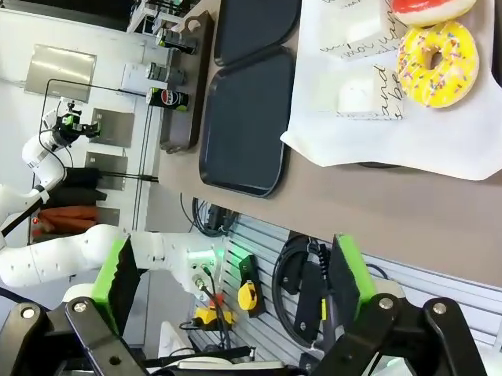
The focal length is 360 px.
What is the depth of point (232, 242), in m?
0.995
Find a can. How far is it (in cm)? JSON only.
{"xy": [162, 98], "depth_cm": 104.2}
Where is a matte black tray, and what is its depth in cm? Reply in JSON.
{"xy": [247, 113], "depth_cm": 68.5}
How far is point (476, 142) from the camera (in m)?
0.263
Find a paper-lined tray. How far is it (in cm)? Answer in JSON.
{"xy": [462, 141], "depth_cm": 27.9}
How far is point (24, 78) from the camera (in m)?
3.878
